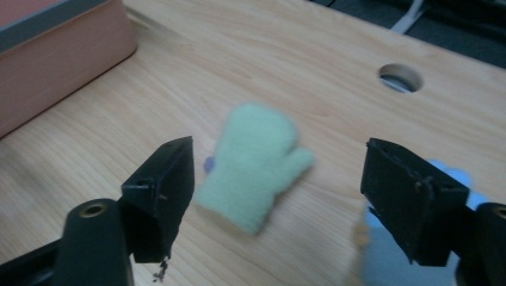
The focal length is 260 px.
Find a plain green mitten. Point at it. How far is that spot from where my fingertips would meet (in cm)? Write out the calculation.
Where the fingertips would meet: pixel (273, 157), depth ~ 11.2 cm
Plain green mitten: pixel (260, 161), depth ~ 21.7 cm
Forward = object depth - fingertip depth = 21.7 - 11.2 = 10.5 cm
Right of the fingertips ~ -0.2 cm
Down from the fingertips ~ 0.9 cm
Straight-line distance = sqrt(forward**2 + right**2 + down**2) = sqrt(10.5**2 + (-0.2)**2 + 0.9**2) = 10.5 cm
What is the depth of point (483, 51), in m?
1.258
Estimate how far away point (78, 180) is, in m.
0.231
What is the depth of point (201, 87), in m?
0.295
